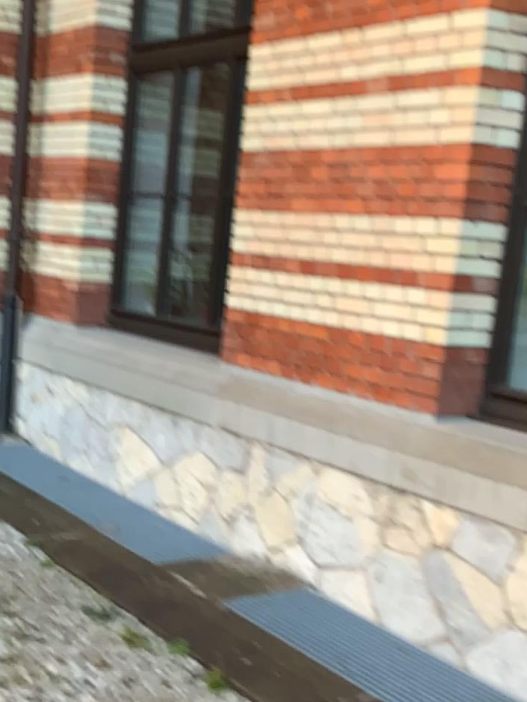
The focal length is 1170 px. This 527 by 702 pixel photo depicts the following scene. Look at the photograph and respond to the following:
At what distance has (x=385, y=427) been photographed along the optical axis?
4.78 metres

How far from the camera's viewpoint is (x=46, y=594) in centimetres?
486

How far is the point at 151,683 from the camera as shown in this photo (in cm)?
401

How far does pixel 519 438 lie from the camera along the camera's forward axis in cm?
441

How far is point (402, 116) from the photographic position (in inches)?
192

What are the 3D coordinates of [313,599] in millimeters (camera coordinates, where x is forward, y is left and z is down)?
(4952, -211, 1060)

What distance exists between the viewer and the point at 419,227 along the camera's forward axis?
482 cm

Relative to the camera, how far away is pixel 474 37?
4.61 meters

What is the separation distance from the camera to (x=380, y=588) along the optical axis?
15.6ft

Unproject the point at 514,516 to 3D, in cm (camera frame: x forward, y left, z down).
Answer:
(426, -90, 60)

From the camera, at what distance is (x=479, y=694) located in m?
4.10
